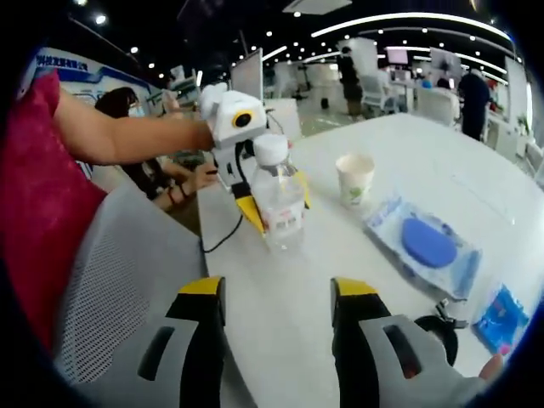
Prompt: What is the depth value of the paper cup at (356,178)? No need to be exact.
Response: 26 centimeters.

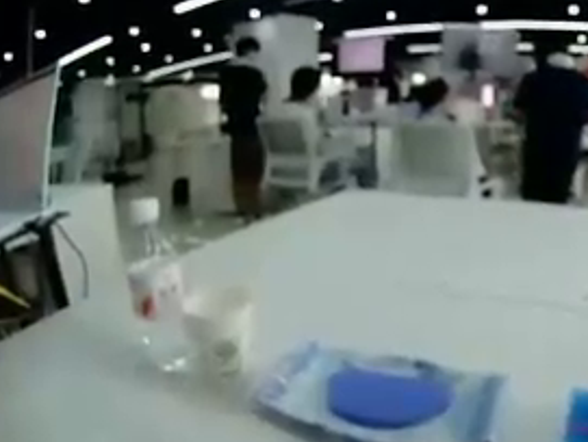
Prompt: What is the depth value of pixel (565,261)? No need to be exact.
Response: 64 centimeters.

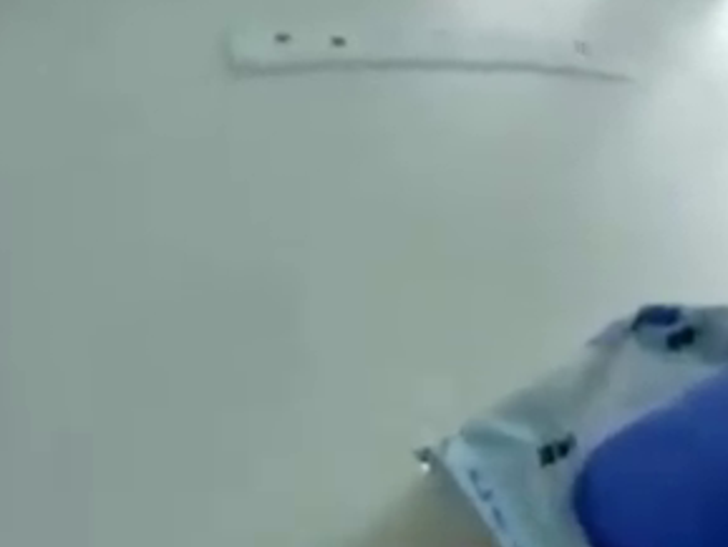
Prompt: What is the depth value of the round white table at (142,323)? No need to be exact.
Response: 16 centimeters.

